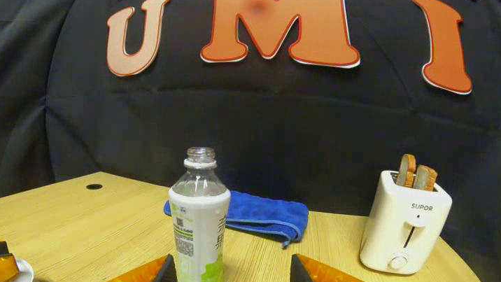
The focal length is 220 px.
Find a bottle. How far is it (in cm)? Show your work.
Pixel: (199, 194)
Edge pixels: (173, 226), (224, 226)
Span in pixels = 224 - 173 = 51 px
True span ≈ 4.5 cm
Distance = focal length × true span / span in pixels = 220 × 4.5 / 51 = 19.4 cm
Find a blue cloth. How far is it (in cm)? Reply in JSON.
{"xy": [261, 215], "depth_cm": 41.4}
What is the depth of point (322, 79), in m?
0.377
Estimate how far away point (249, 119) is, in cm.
46.2
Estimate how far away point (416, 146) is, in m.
0.343
